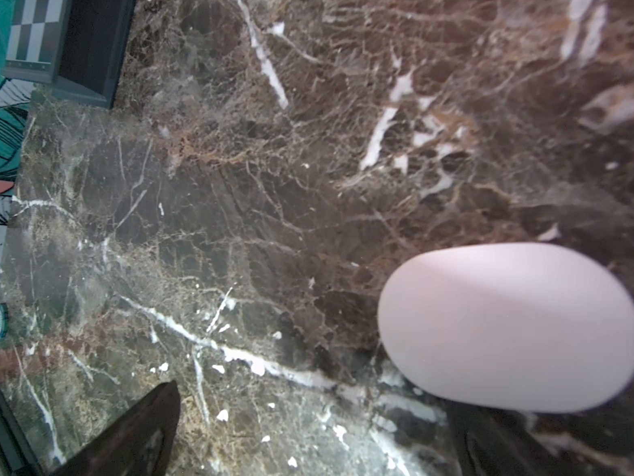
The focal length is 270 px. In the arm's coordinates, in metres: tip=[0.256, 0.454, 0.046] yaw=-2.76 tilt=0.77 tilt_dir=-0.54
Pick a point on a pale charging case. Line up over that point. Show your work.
Pale charging case: pixel (510, 326)
Spot straight below the gripper: (340, 373)
Gap right in the image ≈ 0.059 m
Gap up in the image ≈ 0.027 m
Image right, in the arm's axes = (cos(yaw), sin(yaw)) = (cos(-2.76), sin(-2.76)) = (-0.928, -0.372)
Image up, in the arm's axes = (-sin(yaw), cos(yaw)) = (0.372, -0.928)
Move = gap right × image right + gap up × image up = 0.059 × (-0.928, -0.372) + 0.027 × (0.372, -0.928) = (-0.045, -0.047) m
Target = tip + move = (0.256, 0.454) + (-0.045, -0.047) = (0.211, 0.407) m
Length of the move = √((-0.045)² + (-0.047)²) = 0.065 m
Lined up already (within 0.02 m)? 0.065 ≥ 0.02, so no
